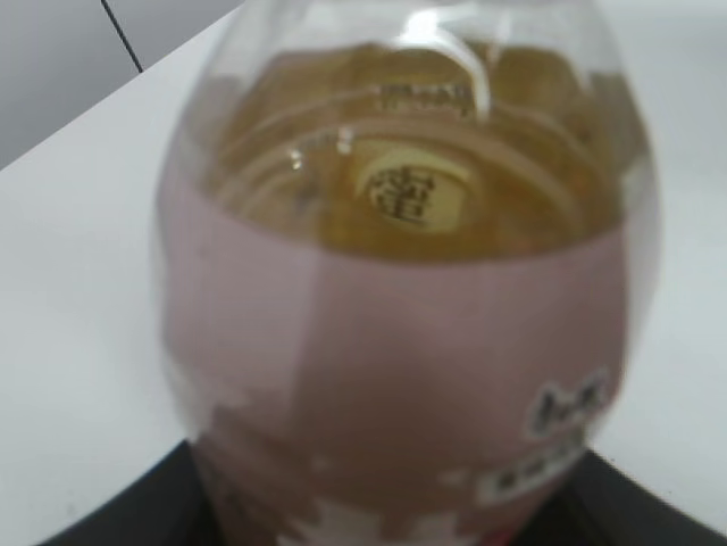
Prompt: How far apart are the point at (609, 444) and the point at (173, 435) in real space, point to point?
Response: 6.5 inches

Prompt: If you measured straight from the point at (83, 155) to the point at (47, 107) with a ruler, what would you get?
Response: 5.3 inches

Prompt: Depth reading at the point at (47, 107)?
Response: 18.9 inches

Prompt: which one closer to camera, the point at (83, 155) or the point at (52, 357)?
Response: The point at (52, 357)

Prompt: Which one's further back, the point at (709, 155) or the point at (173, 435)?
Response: The point at (709, 155)

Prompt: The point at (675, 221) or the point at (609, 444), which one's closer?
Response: The point at (609, 444)

